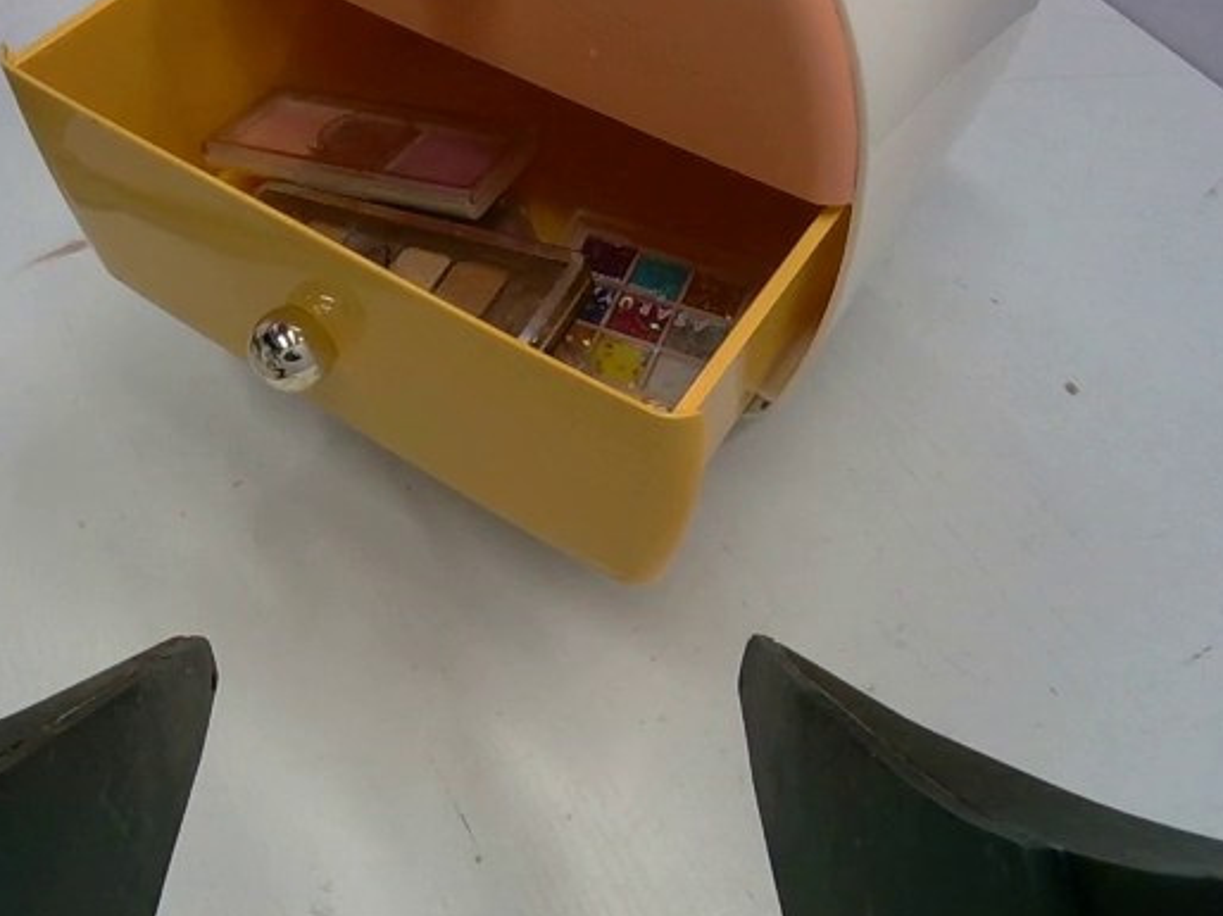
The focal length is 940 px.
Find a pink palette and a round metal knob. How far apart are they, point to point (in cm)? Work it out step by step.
Pink palette: pixel (415, 160), depth ≈ 30.2 cm
Round metal knob: pixel (289, 362), depth ≈ 24.7 cm
Offset in the image plane ≈ 8.2 cm
Depth offset = 30.2 − 24.7 = 5.5 cm
Straight-line distance = √(offset in the image plane² + depth offset²) = √(8.2² + 5.5²) = 9.9 cm
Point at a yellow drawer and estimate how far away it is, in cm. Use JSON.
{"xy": [124, 93], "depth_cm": 28.6}
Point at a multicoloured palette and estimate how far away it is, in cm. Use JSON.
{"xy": [660, 315], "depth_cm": 29.4}
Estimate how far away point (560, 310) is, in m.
0.281
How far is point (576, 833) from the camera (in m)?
0.324
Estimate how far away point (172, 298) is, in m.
0.294
